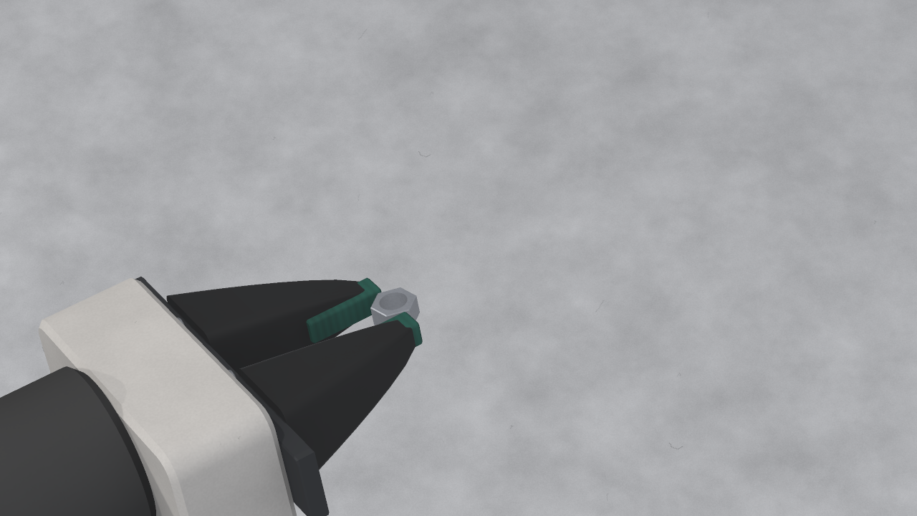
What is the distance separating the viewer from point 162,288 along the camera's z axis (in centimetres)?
216.1

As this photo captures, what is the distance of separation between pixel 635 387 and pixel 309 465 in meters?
1.26

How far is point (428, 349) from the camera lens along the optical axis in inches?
83.46

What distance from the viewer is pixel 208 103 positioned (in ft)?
7.45

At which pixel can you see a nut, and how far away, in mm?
(394, 305), 921 mm

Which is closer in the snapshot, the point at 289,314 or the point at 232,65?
the point at 289,314

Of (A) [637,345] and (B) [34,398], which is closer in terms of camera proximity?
(B) [34,398]

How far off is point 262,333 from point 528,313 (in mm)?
1237

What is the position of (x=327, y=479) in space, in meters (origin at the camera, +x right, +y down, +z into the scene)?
(-0.091, 0.154, 2.053)

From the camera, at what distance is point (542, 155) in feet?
7.31

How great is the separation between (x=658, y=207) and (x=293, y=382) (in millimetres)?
1338

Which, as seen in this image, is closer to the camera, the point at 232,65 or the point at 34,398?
the point at 34,398

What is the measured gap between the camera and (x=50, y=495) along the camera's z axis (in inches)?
33.31

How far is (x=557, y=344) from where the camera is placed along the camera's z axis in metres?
2.12

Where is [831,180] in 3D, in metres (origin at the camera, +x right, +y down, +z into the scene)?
(0.278, -0.058, 2.205)

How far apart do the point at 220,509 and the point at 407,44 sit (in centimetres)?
147.1

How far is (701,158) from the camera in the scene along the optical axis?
2221mm

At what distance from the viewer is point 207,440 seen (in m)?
0.84
